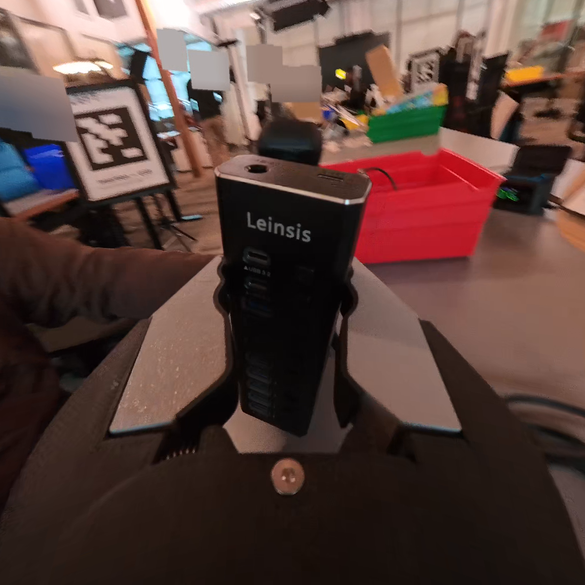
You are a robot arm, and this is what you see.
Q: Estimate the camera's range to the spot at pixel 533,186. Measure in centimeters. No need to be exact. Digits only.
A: 43
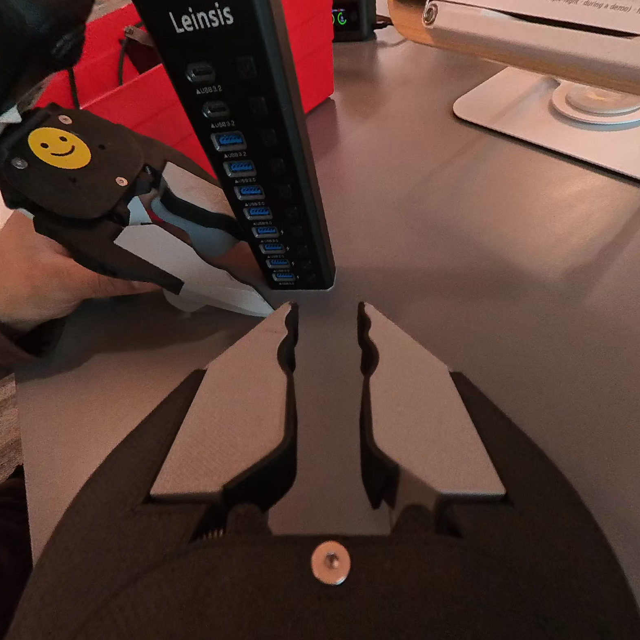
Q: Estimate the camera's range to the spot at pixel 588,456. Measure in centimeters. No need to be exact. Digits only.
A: 15
